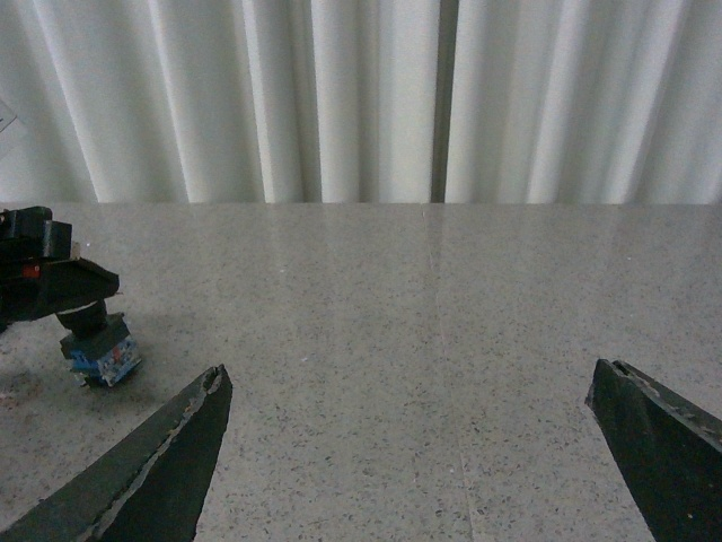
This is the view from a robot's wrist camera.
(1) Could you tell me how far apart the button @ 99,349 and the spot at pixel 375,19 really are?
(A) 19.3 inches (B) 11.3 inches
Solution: (A)
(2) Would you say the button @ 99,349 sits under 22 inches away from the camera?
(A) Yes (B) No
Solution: (A)
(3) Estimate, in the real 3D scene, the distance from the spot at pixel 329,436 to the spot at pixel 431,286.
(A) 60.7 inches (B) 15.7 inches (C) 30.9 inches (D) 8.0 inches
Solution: (D)
